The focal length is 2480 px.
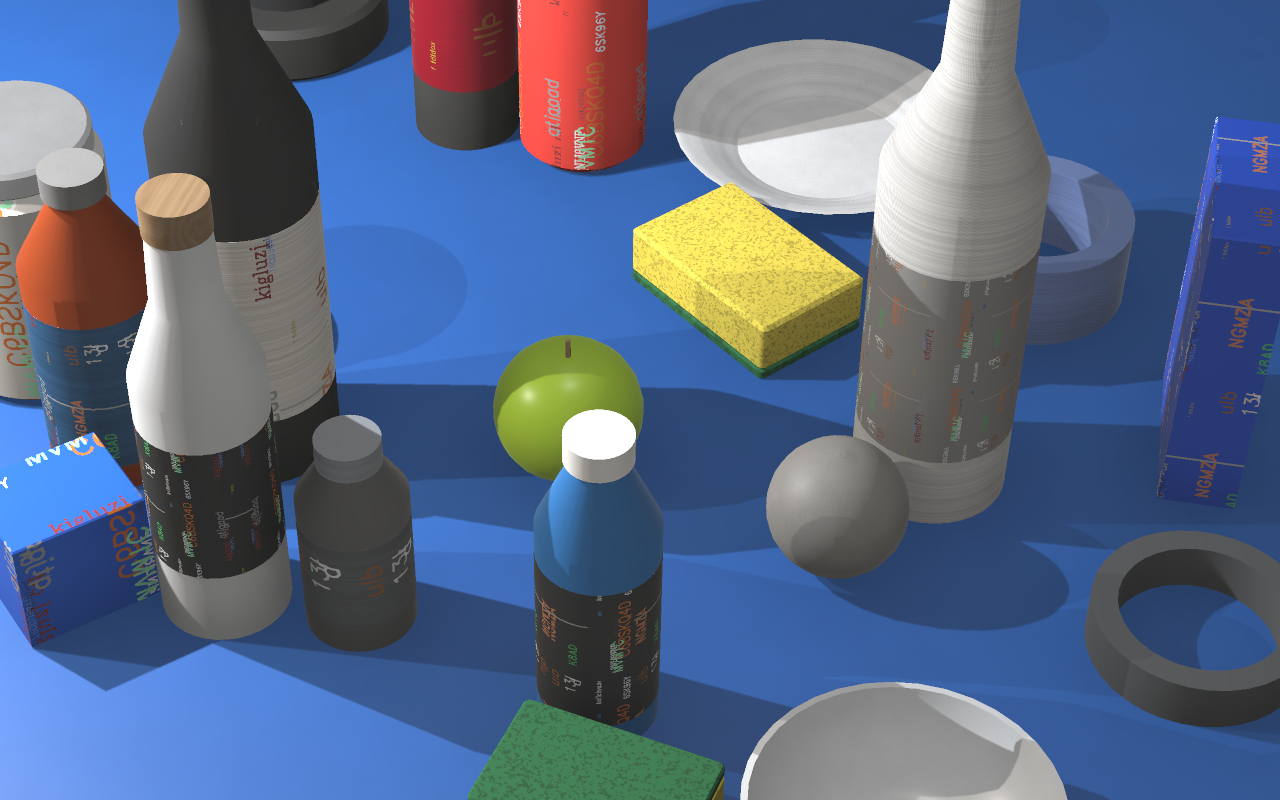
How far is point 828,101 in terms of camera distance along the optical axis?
1455 millimetres

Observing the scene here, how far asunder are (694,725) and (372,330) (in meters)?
0.315

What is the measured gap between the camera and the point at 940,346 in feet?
3.690

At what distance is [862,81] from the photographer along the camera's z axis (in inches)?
57.44

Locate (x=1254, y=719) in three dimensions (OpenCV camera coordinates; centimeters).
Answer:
(27.4, 14.2, 110.7)

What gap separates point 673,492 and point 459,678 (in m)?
0.157

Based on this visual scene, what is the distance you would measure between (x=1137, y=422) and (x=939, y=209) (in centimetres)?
23.5

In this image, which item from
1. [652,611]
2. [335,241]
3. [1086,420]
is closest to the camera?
[652,611]

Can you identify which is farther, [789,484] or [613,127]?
[613,127]

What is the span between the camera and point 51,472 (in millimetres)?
1128

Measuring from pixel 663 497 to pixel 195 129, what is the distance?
0.959 feet

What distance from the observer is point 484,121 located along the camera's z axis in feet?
4.627

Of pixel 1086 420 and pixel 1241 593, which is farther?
pixel 1086 420

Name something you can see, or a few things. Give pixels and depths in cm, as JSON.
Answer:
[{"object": "bottle", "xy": [83, 304], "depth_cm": 113.0}]

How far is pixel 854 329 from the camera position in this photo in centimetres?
130.4

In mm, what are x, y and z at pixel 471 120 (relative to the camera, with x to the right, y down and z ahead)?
(-95, -158, 1408)

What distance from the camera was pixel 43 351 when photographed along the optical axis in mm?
1158

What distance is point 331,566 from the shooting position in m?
1.096
